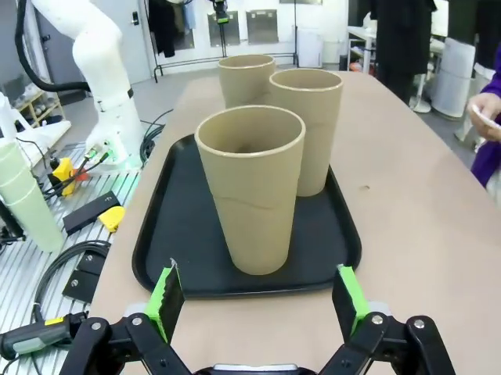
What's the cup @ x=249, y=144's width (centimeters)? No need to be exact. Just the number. 7
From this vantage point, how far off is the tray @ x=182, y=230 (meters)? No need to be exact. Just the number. 0.35
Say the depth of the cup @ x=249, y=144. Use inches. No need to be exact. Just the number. 11
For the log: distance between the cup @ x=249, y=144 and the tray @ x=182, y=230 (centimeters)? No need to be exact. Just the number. 15
